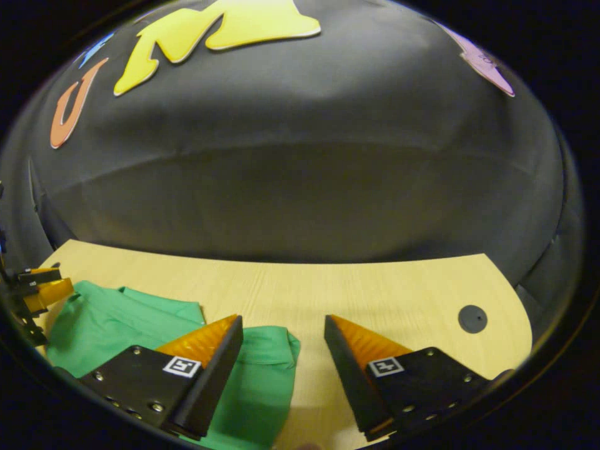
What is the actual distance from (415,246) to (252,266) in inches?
9.85

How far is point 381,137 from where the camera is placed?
191mm

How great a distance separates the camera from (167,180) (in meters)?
0.23

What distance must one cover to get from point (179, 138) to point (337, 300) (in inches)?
11.90

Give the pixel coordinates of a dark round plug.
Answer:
[472, 319]

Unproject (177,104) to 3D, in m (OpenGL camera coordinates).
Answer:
(-0.150, 0.177, -0.174)

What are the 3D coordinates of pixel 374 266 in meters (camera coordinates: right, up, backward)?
(0.108, -0.067, -0.273)

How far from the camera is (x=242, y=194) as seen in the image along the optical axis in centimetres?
24.2

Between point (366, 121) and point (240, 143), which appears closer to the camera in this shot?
point (366, 121)

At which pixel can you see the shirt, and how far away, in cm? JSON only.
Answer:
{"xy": [132, 319], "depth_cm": 15.9}

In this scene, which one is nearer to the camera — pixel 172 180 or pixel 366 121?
pixel 366 121

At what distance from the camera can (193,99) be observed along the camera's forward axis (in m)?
0.17

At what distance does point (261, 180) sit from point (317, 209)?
0.08 meters

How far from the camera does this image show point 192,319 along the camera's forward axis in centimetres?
17.7

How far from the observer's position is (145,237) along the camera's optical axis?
29.4 centimetres

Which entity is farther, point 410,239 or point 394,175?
point 410,239

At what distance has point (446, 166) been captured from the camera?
0.20m

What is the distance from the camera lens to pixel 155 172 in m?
0.23

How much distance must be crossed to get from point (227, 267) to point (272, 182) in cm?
15.6
